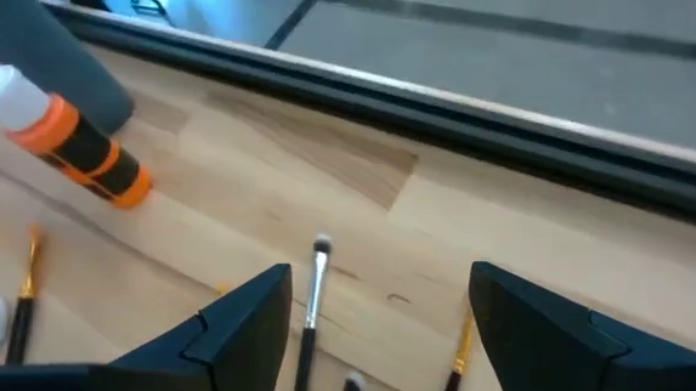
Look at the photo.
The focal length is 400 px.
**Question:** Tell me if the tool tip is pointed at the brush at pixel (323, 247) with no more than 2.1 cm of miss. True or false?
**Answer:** False

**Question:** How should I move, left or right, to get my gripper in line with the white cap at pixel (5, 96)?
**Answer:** left

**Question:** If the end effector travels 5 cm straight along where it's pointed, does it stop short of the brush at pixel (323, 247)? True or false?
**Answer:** True

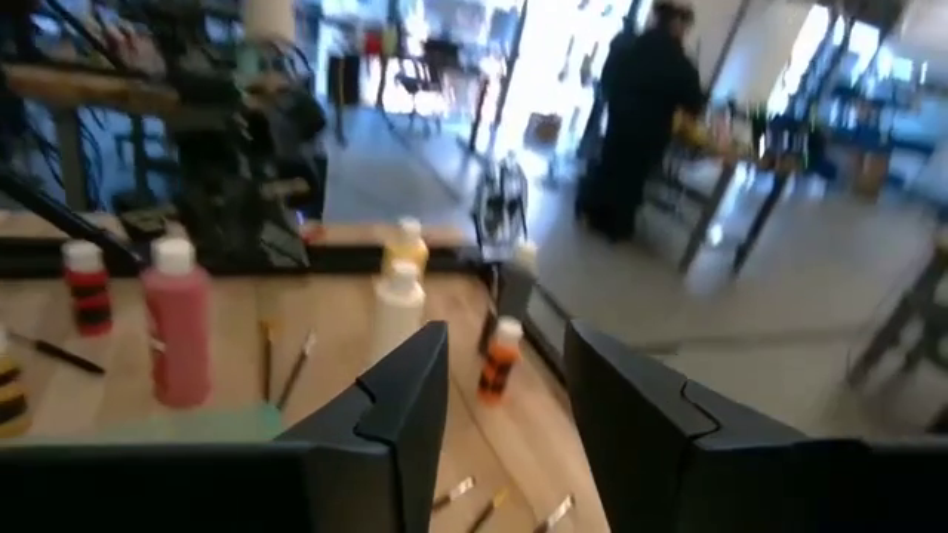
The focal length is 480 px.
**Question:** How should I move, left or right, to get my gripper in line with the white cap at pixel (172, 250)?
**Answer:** left

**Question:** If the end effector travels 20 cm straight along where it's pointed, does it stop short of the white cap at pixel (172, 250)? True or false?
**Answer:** True

